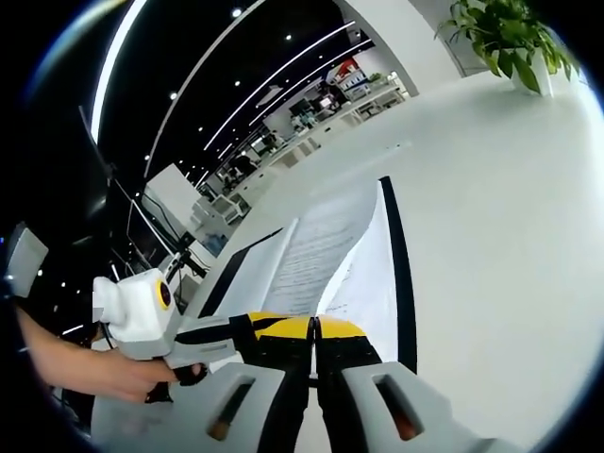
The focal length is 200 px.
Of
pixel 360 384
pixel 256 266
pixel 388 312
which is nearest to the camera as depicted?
pixel 360 384

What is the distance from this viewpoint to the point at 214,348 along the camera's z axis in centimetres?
14.4

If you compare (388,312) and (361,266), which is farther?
(361,266)

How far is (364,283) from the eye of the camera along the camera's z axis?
0.610 ft

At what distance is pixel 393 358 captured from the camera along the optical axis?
0.113m

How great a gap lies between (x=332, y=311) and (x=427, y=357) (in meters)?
0.100

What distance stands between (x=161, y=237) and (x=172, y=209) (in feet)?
12.883

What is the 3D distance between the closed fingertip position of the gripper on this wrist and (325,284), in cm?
9.7

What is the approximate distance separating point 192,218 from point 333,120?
350.5 cm

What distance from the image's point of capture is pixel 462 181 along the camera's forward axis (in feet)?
0.636

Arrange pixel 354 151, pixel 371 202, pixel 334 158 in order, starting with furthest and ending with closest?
pixel 334 158 > pixel 354 151 > pixel 371 202

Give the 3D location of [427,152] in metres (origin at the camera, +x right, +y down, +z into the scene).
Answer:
(0.213, -0.142, 0.296)

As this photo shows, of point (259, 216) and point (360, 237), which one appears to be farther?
point (259, 216)

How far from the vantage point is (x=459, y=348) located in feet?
0.295

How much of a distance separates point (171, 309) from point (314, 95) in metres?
5.331

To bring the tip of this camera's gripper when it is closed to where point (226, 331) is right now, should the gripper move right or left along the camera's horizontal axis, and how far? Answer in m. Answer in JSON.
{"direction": "left", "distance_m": 0.090}

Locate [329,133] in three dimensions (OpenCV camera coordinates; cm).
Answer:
(23.1, -115.2, 215.5)

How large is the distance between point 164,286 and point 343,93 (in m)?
4.824

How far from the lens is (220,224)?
3.463 m

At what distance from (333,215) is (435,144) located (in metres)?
0.243

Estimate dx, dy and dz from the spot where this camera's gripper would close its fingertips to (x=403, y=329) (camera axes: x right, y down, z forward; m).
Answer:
(0.069, 0.016, 0.005)

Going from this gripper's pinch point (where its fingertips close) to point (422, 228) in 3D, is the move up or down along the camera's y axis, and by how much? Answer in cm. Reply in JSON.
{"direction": "up", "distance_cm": 6.4}

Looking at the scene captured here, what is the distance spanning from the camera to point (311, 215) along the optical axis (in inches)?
15.07

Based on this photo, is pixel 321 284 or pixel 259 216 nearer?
pixel 321 284

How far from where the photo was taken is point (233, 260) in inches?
21.62

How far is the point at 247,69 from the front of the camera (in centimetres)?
301.4

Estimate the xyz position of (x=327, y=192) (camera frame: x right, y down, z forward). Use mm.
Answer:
(41, -90, 457)
